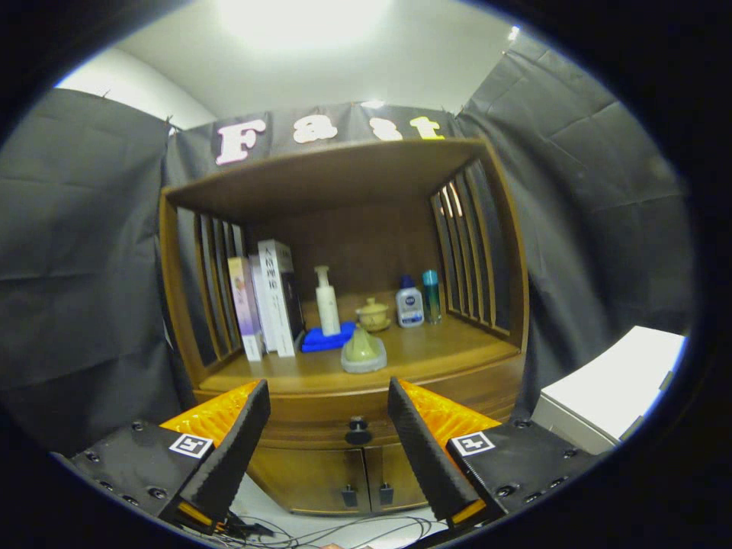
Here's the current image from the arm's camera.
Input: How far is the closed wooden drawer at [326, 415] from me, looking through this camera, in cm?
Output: About 30.7 cm
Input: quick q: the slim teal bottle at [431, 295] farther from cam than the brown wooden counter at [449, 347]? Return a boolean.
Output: True
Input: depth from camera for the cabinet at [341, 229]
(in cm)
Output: About 65.6 cm
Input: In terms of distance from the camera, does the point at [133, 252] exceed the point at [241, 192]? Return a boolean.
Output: True
